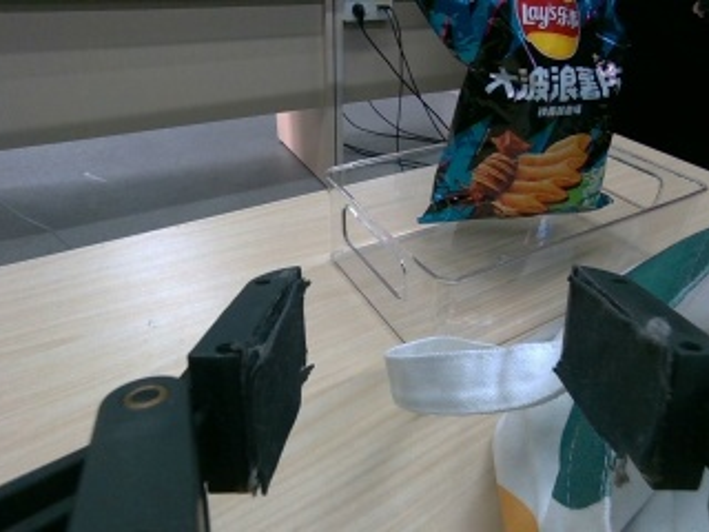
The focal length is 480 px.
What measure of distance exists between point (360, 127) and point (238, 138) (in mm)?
548

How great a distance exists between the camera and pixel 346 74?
1.59m

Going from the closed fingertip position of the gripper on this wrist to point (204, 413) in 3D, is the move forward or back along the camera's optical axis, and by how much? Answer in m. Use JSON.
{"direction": "back", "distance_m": 0.041}

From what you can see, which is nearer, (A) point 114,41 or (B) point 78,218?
(A) point 114,41

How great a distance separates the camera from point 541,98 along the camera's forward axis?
1.094 feet

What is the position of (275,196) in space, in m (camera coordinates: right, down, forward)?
(-0.278, -0.251, 1.768)

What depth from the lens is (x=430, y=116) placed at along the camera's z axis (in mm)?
2129

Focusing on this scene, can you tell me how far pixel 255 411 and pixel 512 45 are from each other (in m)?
0.33

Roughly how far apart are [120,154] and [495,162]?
1999 mm

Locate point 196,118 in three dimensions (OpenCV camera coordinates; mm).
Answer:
(-461, -433, 1462)

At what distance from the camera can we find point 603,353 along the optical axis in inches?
3.28

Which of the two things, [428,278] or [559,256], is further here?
[559,256]

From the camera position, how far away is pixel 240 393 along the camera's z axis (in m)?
0.07

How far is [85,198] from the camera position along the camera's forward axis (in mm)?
1737

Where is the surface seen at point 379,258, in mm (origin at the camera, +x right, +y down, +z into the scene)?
(21, -6, 377)

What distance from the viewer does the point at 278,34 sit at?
1.44 m

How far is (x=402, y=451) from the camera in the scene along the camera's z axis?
25.9 cm

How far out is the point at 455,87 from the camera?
1798 mm

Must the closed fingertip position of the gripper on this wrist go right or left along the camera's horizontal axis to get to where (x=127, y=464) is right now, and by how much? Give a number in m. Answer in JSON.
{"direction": "left", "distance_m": 0.045}

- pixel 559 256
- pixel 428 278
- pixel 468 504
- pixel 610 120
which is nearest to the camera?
pixel 468 504

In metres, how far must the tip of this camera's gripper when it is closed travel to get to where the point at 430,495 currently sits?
0.17

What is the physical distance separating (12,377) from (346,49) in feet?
4.81

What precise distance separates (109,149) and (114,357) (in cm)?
199.6

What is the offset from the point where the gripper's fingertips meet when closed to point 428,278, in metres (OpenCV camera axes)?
(0.022, -0.001, 0.155)

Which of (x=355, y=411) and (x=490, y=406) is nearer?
(x=490, y=406)

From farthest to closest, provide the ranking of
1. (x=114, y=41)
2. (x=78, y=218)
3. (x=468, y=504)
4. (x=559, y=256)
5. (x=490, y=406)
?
(x=78, y=218)
(x=114, y=41)
(x=559, y=256)
(x=468, y=504)
(x=490, y=406)

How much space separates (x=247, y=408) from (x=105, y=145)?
2312mm
